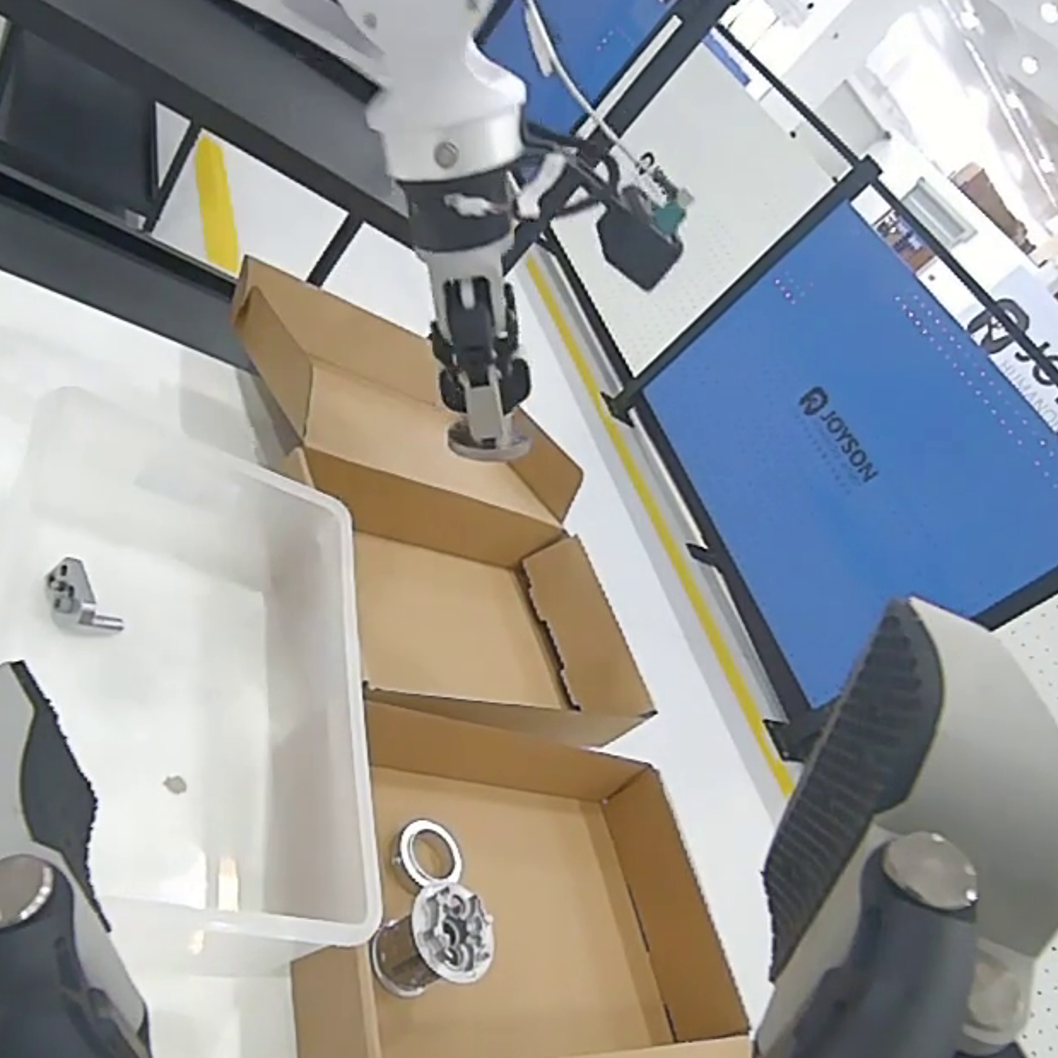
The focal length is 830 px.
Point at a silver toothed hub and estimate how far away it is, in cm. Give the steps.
Pixel: (441, 937)
Endpoints: (420, 893), (440, 979)
Size in pixels = sqrt((440 - 420)^2 + (979 - 893)^2) = 88 px
Real size ≈ 4.8 cm
Depth = focal length * real size / size in pixels = 830 * 4.8 / 88 = 45.3 cm
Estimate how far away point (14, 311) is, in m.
0.61
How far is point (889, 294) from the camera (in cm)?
321.0
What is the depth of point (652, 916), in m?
0.62
